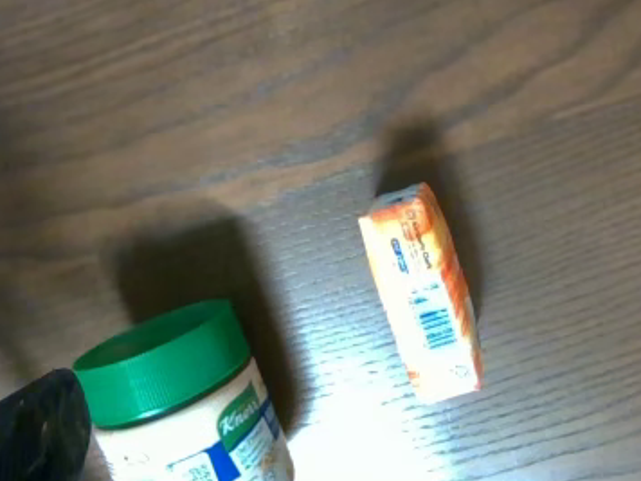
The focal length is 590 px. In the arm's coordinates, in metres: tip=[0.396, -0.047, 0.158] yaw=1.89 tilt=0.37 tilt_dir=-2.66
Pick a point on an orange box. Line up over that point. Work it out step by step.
Orange box: pixel (418, 276)
Where the gripper would land: (388, 272)
Gap right in the image ≈ 0.010 m
Gap up in the image ≈ -0.001 m
Image right, in the arm's axes = (cos(yaw), sin(yaw)) = (cos(1.89), sin(1.89)) = (-0.314, 0.949)
Image up, in the arm's axes = (-sin(yaw), cos(yaw)) = (-0.949, -0.314)
Move = gap right × image right + gap up × image up = 0.010 × (-0.314, 0.949) + (-0.001) × (-0.949, -0.314) = (-0.002, 0.010) m
Target = tip + move = (0.396, -0.047) + (-0.002, 0.010) = (0.394, -0.037) m
Distance to move = √((-0.002)² + 0.010²) = 0.010 m
Lined up to begin with (within 0.02 m)? 0.010 < 0.02, so yes
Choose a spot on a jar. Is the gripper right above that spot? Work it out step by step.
Jar: pixel (189, 438)
Where the gripper would land: (388, 272)
Gap right in the image ≈ -0.070 m
Gap up in the image ≈ -0.060 m
Image right, in the arm's axes = (cos(yaw), sin(yaw)) = (cos(1.89), sin(1.89)) = (-0.314, 0.949)
Image up, in the arm's axes = (-sin(yaw), cos(yaw)) = (-0.949, -0.314)
Move = gap right × image right + gap up × image up = -0.070 × (-0.314, 0.949) + (-0.060) × (-0.949, -0.314) = (0.079, -0.048) m
Target = tip + move = (0.396, -0.047) + (0.079, -0.048) = (0.475, -0.095) m
Distance to move = √(0.079² + (-0.048)²) = 0.092 m
Lined up (within 0.02 m)? 0.092 ≥ 0.02, so no
